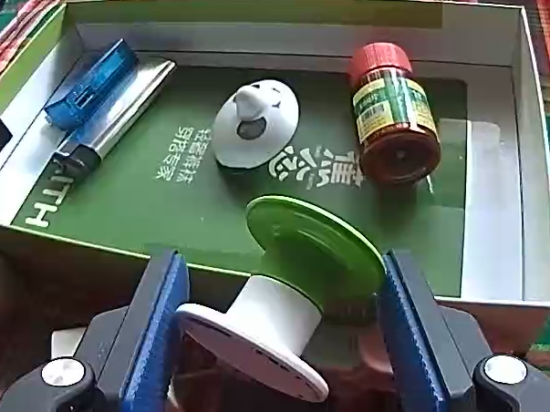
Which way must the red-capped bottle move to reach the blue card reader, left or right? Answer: Left
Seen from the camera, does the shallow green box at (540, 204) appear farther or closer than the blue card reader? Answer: Closer
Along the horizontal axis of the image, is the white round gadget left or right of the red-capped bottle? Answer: Left
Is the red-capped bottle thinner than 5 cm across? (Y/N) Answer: Y
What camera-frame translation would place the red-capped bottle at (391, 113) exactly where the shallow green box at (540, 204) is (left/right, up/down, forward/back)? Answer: 4.8 cm right, 3.1 cm down, 2.8 cm back
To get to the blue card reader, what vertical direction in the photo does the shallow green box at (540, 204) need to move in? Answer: Up
